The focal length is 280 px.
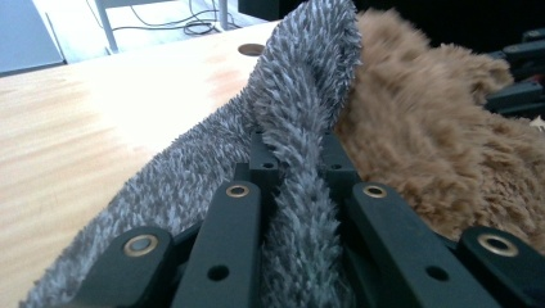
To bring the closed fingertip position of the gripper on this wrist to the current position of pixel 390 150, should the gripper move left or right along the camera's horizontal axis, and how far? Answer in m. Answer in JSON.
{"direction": "right", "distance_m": 0.051}

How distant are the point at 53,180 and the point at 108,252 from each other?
0.24 meters

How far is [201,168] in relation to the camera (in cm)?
12.1

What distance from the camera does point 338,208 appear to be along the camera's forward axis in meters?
0.08

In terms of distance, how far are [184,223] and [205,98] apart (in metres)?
0.27

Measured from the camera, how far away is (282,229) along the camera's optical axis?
7.9 centimetres

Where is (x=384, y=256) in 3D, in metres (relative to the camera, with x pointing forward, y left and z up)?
(0.057, -0.023, -0.021)

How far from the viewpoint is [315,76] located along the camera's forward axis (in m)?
0.11

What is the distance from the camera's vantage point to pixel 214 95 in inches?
13.69

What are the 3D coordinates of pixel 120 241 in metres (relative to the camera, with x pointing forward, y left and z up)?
(0.061, 0.034, -0.019)

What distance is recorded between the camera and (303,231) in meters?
0.07

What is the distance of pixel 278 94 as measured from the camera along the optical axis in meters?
0.10

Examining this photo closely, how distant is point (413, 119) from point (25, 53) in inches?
74.43

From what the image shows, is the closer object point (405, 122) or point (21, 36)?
point (405, 122)

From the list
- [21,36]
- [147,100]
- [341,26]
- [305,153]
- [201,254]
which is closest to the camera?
[201,254]

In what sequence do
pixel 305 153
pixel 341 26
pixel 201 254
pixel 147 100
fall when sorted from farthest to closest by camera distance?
pixel 147 100
pixel 341 26
pixel 305 153
pixel 201 254

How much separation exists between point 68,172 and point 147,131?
79 millimetres

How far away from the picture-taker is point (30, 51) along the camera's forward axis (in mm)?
1411

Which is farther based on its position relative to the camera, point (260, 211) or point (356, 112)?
point (356, 112)

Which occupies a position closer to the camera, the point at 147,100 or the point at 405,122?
the point at 405,122

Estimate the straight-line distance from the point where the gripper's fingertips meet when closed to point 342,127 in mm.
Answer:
44

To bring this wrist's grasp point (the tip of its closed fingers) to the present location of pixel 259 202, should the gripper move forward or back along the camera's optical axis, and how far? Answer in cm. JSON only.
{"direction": "back", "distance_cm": 3.4}

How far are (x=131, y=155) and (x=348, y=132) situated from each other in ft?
0.70

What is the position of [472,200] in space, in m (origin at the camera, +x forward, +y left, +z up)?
(0.133, -0.096, -0.022)

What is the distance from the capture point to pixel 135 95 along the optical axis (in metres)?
0.34

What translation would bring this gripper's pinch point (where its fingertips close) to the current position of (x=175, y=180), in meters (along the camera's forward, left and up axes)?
(0.007, 0.045, -0.015)
